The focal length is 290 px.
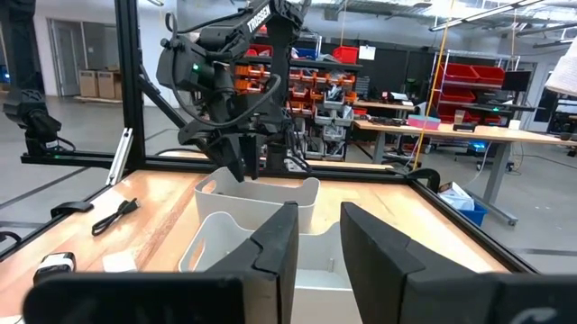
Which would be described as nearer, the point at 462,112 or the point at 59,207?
the point at 59,207

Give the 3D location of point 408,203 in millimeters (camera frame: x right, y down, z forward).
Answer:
(276, 94, 672)

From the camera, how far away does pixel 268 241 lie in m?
0.072

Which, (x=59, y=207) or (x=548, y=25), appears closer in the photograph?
(x=59, y=207)

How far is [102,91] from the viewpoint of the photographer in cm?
490.5

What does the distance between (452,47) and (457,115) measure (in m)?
2.443

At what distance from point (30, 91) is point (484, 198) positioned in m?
3.399

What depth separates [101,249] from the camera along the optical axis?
42.7 cm

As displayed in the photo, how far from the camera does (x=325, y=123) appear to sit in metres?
2.277

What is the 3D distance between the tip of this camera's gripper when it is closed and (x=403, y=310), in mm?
54

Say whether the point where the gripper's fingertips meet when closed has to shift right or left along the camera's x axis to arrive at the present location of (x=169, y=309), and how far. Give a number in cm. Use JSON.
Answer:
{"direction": "left", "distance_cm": 2.5}

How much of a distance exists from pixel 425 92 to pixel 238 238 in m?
4.498

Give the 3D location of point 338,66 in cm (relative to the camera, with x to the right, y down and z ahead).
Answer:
(37.6, -75.3, 225.0)

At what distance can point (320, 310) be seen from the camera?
0.280m

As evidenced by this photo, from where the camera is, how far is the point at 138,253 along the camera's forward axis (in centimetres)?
42.6

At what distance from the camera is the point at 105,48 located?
474.3 cm

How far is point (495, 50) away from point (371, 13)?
2047mm

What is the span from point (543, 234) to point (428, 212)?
2.566m

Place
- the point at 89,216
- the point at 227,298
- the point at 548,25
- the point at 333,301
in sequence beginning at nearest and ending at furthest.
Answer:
the point at 227,298, the point at 333,301, the point at 89,216, the point at 548,25

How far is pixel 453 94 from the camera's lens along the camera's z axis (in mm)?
4006

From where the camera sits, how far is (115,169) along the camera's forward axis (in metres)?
0.687

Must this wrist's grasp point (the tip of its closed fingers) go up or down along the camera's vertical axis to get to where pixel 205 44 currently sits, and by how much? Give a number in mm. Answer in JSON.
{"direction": "up", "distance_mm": 204}

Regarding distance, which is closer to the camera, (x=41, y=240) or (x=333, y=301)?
(x=333, y=301)

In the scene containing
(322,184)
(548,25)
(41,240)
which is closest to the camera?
(41,240)

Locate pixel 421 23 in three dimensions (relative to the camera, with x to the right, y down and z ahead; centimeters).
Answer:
(205.3, -217.9, 450.5)

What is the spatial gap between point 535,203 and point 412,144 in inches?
53.85

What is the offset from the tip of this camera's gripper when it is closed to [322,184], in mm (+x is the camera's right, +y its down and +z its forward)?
(74, 36, 652)
